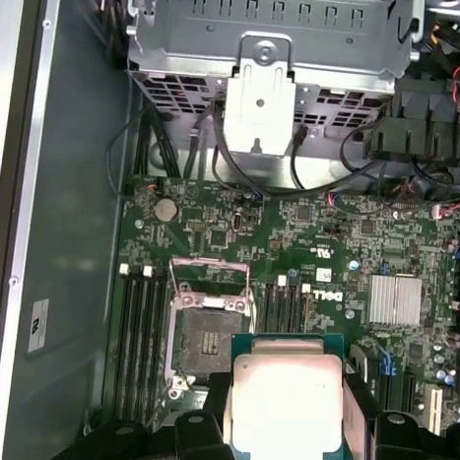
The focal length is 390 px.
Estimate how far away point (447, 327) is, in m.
0.347
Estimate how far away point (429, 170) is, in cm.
32.6
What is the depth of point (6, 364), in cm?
19.7
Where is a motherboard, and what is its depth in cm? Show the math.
Pixel: (220, 263)
Endpoints: (112, 299), (454, 323)
Size in the image = √((454 - 112)² + (323 - 299)²) = 343 px
Actual size ≈ 30.5 cm
Distance = focal length × actual size / size in the image = 390 × 30.5 / 343 = 34.7 cm
